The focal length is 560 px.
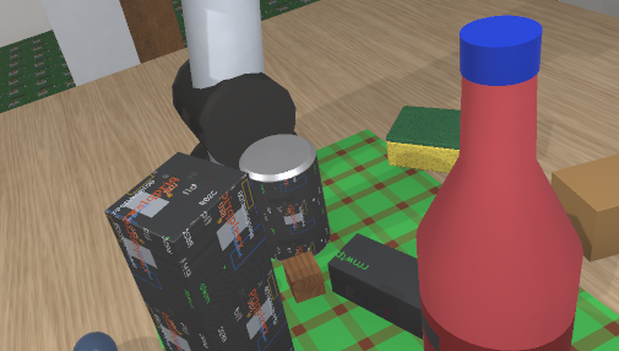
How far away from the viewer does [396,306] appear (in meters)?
0.480

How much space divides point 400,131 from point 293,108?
0.126 m

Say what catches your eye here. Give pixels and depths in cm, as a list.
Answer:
- block (304, 276): 51.5 cm
- can (288, 194): 51.5 cm

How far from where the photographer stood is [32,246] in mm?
650

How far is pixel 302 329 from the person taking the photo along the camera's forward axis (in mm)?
506

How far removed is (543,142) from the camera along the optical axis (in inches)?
26.45

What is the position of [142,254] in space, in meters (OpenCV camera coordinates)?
(-0.111, 0.053, 0.365)

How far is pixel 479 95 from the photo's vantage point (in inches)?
9.50

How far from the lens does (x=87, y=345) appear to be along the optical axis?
471 mm

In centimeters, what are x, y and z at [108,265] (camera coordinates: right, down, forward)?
(-22.3, 10.0, 60.5)

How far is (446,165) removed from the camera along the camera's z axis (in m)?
0.640

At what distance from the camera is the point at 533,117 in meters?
0.249
